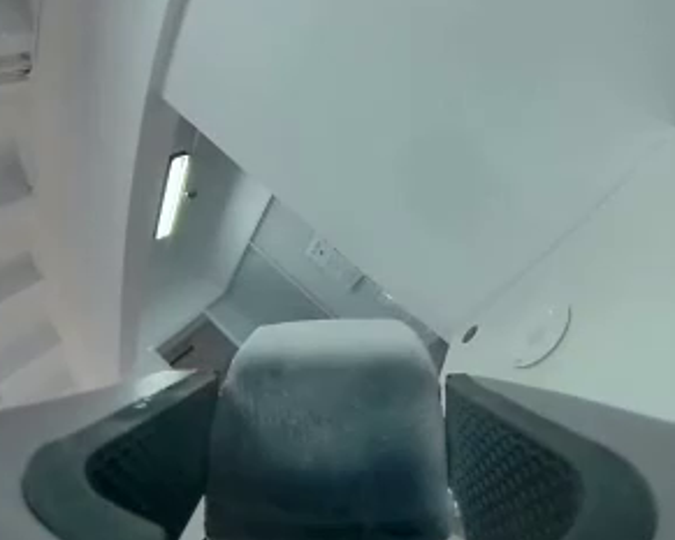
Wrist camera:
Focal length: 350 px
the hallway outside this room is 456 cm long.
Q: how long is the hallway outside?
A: 456 cm
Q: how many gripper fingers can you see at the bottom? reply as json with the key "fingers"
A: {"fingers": 2}
Q: From where this photo was taken, how far away is point x=177, y=311? No need to be exact.
A: ~5.3 meters
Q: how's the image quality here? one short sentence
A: it's a bit soft and hazy, with a washed-out look.
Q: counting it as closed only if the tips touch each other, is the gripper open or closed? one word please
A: open
